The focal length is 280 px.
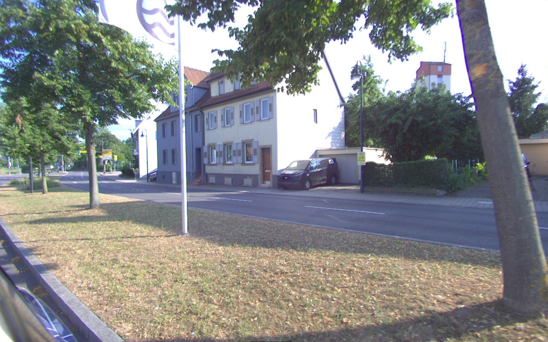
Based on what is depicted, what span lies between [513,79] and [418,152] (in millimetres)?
14805

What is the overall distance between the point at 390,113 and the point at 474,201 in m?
5.76

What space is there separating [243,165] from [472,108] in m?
14.8

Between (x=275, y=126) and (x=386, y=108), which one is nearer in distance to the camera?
(x=386, y=108)

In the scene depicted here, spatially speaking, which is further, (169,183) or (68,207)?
(169,183)

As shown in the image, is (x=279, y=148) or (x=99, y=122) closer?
(x=99, y=122)

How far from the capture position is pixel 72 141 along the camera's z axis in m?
18.5

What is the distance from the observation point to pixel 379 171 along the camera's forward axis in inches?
585

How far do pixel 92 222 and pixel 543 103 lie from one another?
1694 inches

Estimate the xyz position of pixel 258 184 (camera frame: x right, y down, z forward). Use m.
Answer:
(-0.84, 1.06, 20.99)

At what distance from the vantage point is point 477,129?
1534cm

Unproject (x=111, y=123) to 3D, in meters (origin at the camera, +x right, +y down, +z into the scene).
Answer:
(-4.98, -1.42, 8.96)

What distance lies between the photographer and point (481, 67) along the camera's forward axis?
95.4 inches

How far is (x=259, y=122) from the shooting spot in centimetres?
2085

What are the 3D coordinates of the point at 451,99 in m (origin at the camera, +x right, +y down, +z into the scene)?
(9.60, -3.64, 15.07)

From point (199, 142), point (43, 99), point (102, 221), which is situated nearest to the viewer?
point (102, 221)

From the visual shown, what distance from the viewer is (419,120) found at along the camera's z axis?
13.7 metres

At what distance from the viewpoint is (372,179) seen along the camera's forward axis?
49.9 ft

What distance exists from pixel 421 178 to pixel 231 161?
1508 centimetres

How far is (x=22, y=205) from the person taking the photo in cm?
1243

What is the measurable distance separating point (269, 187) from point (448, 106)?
37.9 ft

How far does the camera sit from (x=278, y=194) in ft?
54.8

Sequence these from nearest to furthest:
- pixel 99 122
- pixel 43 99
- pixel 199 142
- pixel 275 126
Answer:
pixel 43 99 < pixel 99 122 < pixel 275 126 < pixel 199 142
